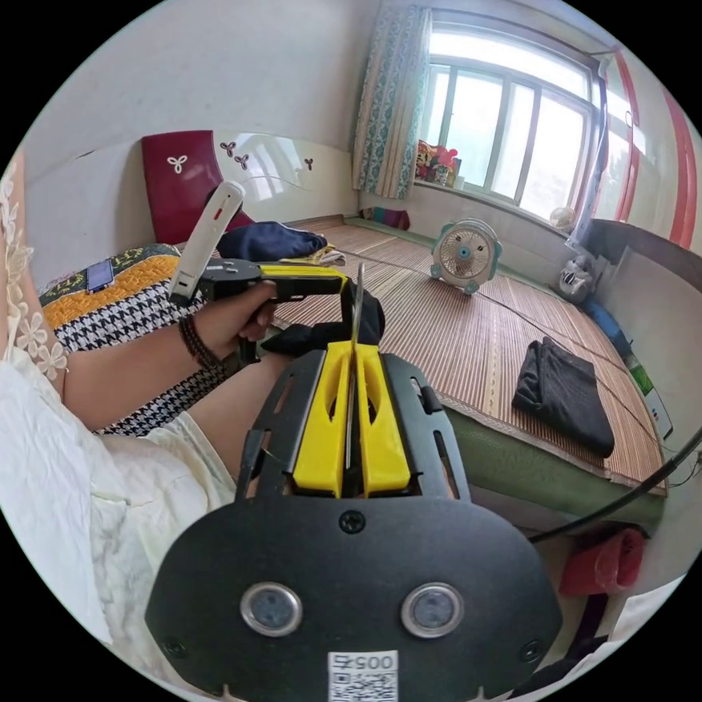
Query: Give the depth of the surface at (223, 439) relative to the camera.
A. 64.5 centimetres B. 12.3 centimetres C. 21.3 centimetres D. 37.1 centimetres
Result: D
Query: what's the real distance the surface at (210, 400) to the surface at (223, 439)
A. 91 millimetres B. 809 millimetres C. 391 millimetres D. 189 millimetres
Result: A
